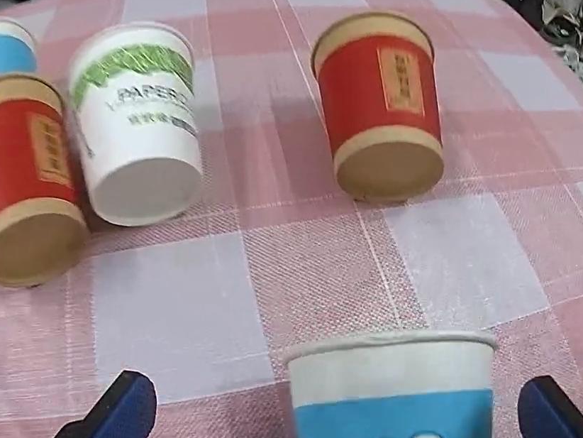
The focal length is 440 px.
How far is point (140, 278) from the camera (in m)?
0.188
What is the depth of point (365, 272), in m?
0.207
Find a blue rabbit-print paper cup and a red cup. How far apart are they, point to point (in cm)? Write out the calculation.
Blue rabbit-print paper cup: at (392, 414), depth ≈ 10.8 cm
Red cup: at (373, 64), depth ≈ 19.9 cm
Difference in the image plane ≈ 13.3 cm
Depth difference = 19.9 - 10.8 = 9.1 cm
Total distance = √(difference in the image plane² + depth difference²) = √(13.3² + 9.1²) = 16.1 cm
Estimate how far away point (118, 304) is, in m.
0.179
